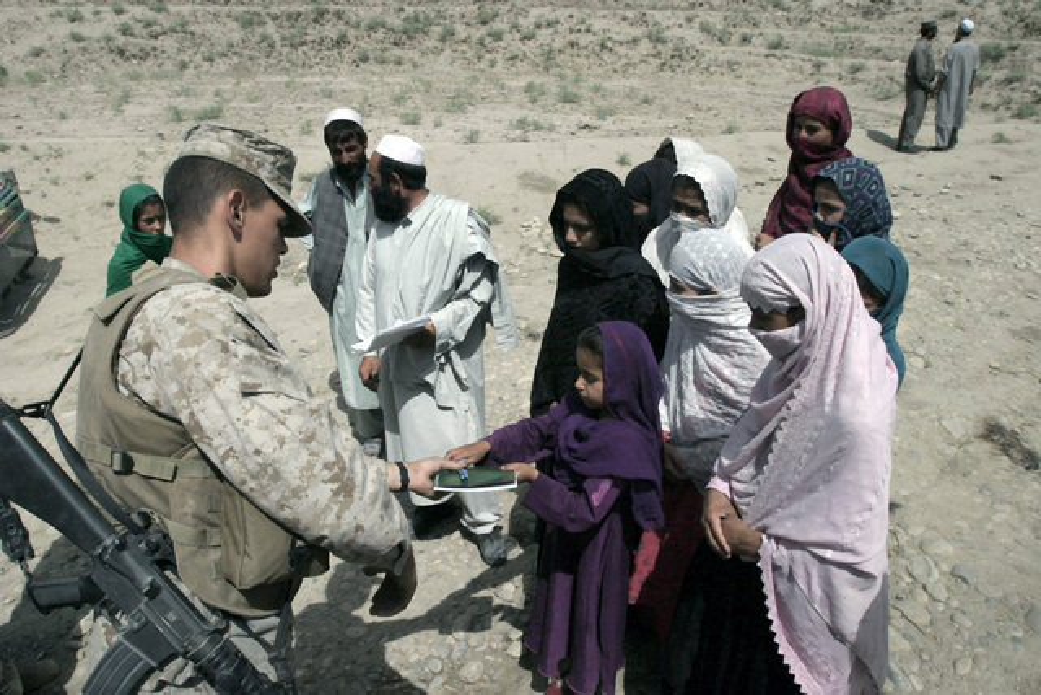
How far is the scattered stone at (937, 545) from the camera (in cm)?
327.1
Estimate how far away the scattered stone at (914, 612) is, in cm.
295.0
